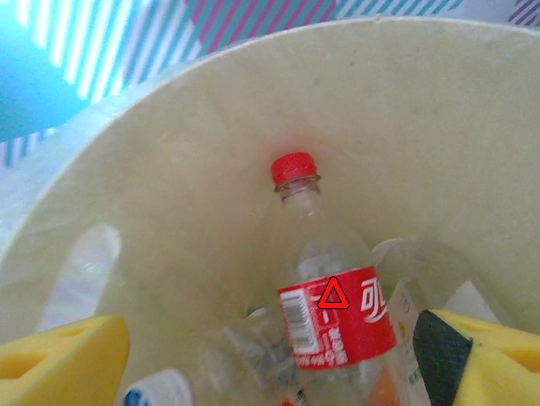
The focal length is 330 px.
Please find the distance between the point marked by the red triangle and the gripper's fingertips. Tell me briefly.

That's about 0.092 m.

